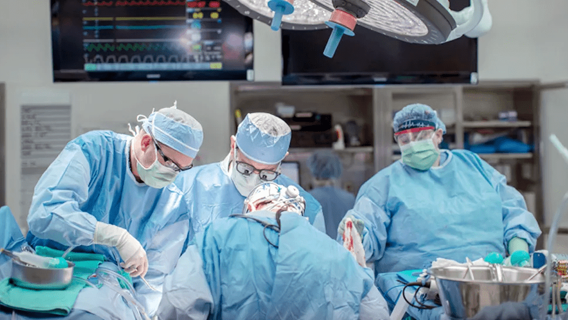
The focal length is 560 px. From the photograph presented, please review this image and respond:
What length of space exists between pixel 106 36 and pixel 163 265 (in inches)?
75.6

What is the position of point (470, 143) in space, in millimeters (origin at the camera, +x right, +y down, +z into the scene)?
(1421, -127, 4234)

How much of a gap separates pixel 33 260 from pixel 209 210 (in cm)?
92

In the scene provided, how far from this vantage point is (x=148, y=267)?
2.21 metres

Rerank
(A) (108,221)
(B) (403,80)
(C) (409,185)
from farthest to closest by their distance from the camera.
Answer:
(B) (403,80), (C) (409,185), (A) (108,221)

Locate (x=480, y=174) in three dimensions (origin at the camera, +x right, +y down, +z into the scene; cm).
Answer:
(94, 7, 268)

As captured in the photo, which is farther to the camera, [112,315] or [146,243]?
[146,243]

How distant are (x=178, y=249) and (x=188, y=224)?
0.12 metres

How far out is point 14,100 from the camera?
12.8 ft

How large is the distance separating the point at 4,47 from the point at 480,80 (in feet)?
11.3

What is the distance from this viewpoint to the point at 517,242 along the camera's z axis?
98.8 inches

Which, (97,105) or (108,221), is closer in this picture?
(108,221)

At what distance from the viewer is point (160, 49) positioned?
3.61 m

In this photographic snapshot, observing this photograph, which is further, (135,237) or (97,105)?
(97,105)

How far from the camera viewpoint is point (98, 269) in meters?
1.89

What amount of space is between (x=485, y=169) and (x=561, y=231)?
1.95 metres

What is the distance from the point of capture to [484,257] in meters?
2.46

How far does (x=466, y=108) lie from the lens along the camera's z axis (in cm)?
451

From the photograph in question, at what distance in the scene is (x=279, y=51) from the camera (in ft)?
13.4

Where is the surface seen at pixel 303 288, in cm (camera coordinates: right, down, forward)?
(6, 36, 155)

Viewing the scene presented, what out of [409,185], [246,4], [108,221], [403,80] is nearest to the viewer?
[246,4]

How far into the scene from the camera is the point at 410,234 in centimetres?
252

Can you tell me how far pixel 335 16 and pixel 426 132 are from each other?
155cm
